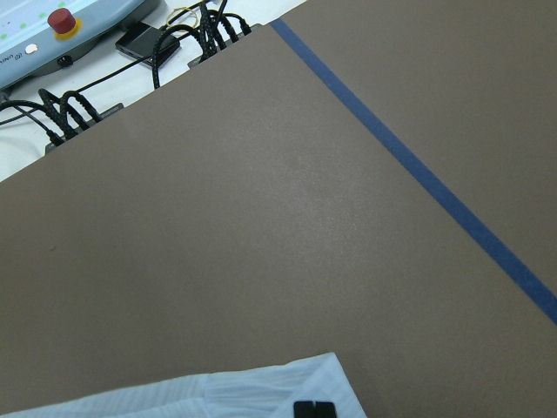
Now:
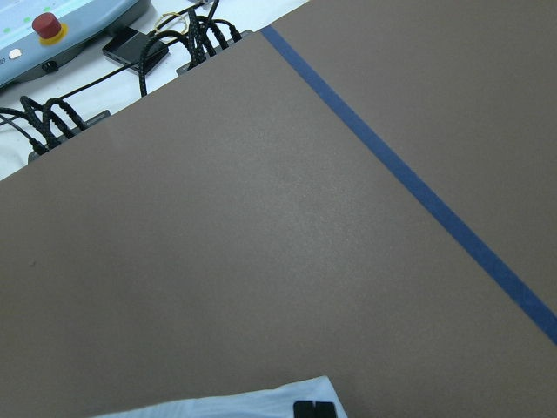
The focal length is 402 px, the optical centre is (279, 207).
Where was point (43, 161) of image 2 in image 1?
[59, 153]
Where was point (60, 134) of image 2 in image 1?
[76, 126]
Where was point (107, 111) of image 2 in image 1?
[121, 104]
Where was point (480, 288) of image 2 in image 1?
[483, 270]
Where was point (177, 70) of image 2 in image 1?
[189, 64]
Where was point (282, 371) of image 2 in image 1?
[291, 348]
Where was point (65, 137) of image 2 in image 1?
[81, 128]
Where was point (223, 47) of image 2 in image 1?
[233, 40]
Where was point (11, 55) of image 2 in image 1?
[28, 50]
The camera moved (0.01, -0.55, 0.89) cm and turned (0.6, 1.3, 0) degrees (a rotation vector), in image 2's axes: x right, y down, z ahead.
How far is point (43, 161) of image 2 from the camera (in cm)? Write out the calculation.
In image 1: (59, 153)
Lens distortion: small
Corrected for the turn = (59, 153) rotated by (-0.6, -1.3, 0) degrees = (47, 157)
Shift in x = 47 − 43 = 4 px, too small to triangulate
Depth by eye ≈ 28.8 cm
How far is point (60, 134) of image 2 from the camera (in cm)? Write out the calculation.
In image 1: (76, 126)
Lens distortion: small
Corrected for the turn = (76, 126) rotated by (-0.6, -1.3, 0) degrees = (65, 129)
Shift in x = 65 − 60 = 5 px, too small to triangulate
Depth by eye ≈ 39.0 cm
